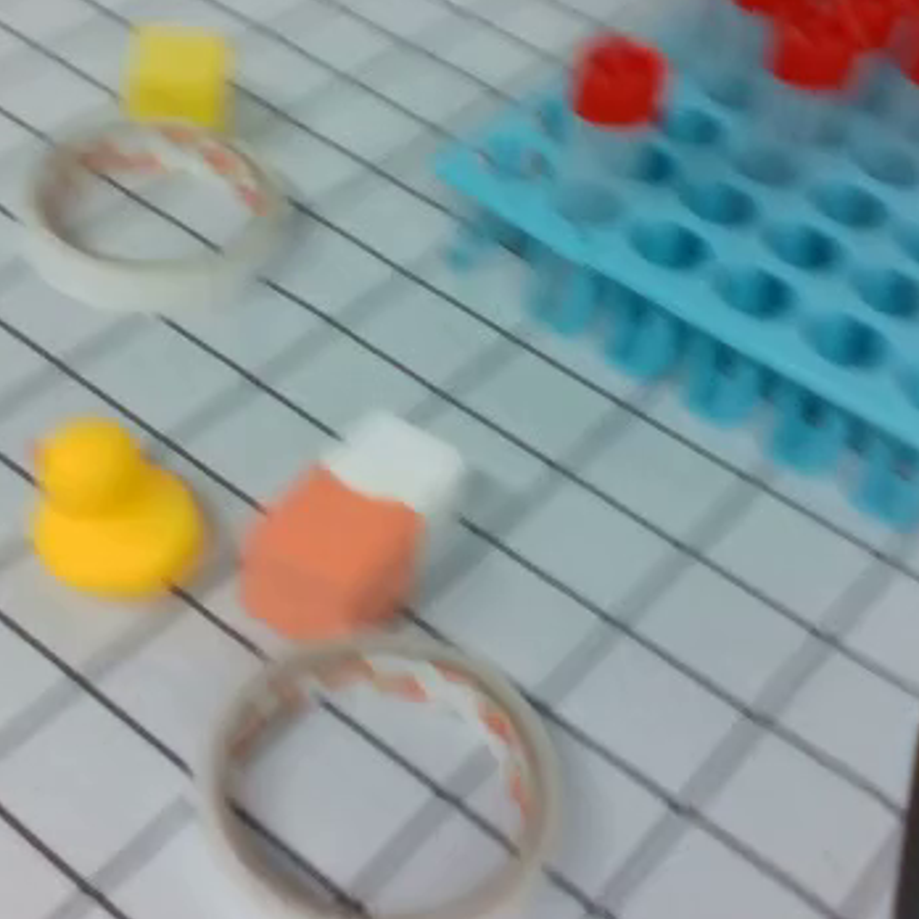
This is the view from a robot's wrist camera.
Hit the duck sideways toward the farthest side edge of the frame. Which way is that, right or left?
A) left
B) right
B
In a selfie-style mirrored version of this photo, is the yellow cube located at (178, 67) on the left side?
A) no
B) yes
A
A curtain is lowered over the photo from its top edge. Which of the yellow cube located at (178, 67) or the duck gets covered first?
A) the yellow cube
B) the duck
A
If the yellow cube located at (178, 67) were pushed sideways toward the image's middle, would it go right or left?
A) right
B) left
A
